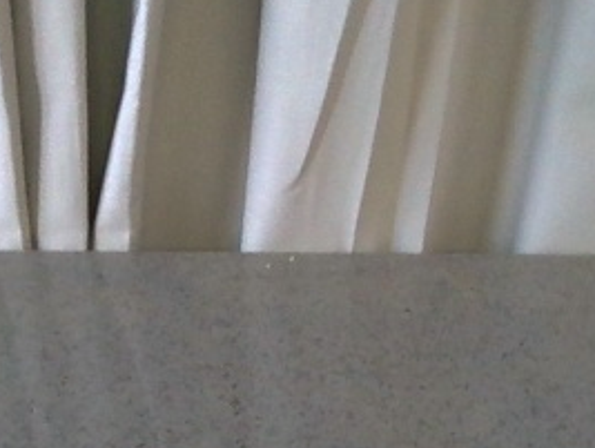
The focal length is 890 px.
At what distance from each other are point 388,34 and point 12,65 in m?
0.221

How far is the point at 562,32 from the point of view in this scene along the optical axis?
1.815 feet

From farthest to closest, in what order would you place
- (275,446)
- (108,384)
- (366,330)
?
1. (366,330)
2. (108,384)
3. (275,446)

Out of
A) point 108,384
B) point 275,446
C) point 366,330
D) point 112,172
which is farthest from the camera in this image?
point 112,172

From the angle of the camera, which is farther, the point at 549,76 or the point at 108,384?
the point at 549,76

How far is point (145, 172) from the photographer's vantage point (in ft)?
1.893

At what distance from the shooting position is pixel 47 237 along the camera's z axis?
589mm

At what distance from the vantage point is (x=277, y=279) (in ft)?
1.890

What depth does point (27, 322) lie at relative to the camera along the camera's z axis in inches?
20.47

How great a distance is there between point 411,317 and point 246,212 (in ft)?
0.427

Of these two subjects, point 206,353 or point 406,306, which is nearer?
point 206,353

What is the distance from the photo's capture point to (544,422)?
468 mm

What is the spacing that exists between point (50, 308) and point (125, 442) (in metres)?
0.133

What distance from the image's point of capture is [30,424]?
44.0 cm

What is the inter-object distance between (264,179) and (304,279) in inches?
2.72

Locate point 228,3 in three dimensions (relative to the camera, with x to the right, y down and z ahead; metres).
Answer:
(-0.042, -0.127, 0.536)

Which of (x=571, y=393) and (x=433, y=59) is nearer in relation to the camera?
(x=571, y=393)

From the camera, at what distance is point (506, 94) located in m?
0.585

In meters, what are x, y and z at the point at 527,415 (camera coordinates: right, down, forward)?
(0.120, 0.101, 0.471)

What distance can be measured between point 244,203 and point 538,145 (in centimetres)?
19.2

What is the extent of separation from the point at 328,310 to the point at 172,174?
137 millimetres

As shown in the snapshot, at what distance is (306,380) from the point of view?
0.487 m

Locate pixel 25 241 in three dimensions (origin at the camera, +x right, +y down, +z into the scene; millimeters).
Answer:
(-184, 12, 590)
